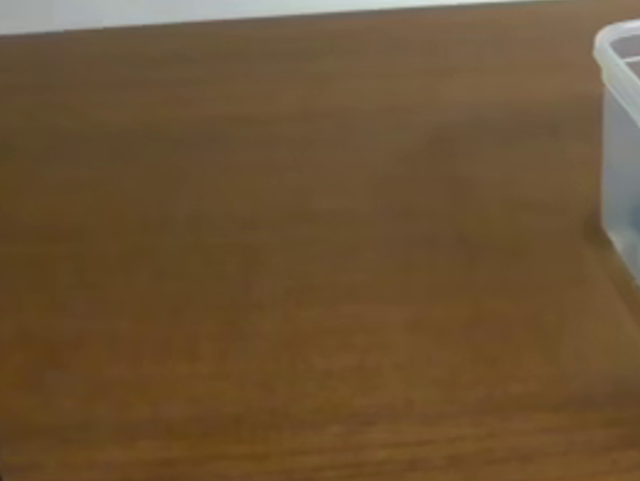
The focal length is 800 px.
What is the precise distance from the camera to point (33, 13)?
0.626 m

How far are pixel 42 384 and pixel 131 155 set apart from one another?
17.2 centimetres

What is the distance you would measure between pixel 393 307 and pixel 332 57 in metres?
0.250

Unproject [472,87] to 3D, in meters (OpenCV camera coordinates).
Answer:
(0.096, -0.097, 0.494)

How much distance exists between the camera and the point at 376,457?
0.294 meters

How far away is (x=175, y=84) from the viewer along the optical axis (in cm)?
54.1

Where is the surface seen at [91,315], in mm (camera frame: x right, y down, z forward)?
(-102, 33, 372)

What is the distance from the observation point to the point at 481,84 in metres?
0.495

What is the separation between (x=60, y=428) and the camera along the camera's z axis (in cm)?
32.4

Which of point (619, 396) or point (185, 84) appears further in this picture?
point (185, 84)

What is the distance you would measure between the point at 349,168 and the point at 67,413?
0.634 feet

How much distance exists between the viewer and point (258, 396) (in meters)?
0.322

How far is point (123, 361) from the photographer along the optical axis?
34.6 cm

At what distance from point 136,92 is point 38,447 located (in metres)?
0.282

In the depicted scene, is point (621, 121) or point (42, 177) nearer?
point (621, 121)

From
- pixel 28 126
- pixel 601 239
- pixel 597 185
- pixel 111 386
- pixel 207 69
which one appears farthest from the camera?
pixel 207 69

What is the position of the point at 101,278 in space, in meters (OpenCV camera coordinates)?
(-0.103, 0.017, 0.391)

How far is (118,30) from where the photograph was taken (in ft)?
2.042

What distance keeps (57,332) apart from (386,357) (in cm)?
14.8

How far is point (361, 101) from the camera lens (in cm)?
49.5

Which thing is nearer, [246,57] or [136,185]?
[136,185]

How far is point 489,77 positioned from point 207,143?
0.183 m

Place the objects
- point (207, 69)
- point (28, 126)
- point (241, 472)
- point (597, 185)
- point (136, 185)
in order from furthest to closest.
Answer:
point (207, 69) → point (28, 126) → point (136, 185) → point (597, 185) → point (241, 472)
